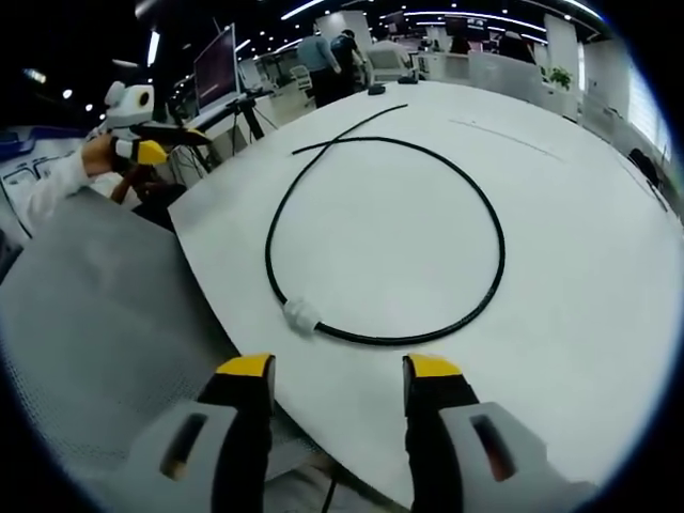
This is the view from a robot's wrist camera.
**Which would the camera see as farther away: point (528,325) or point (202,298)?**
point (202,298)

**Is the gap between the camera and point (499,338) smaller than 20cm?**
yes

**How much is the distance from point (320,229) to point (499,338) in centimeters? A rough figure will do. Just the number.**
21

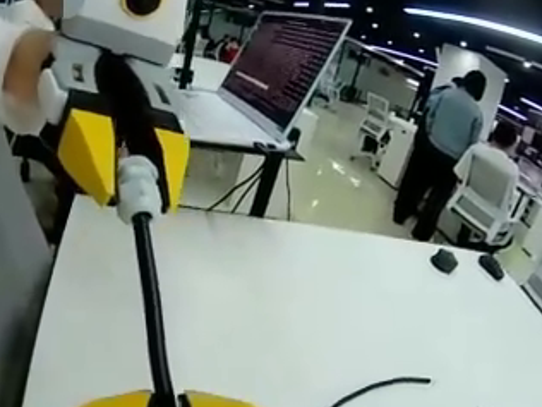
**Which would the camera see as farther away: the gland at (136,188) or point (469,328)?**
point (469,328)

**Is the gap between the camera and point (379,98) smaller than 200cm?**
no

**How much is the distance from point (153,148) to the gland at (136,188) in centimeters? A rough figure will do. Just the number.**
4

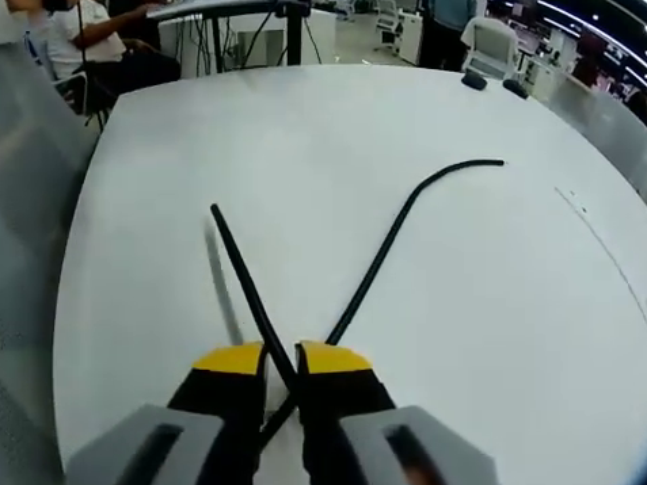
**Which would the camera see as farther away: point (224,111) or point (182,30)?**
point (182,30)

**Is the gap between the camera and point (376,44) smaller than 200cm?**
no

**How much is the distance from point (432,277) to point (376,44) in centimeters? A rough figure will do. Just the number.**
470

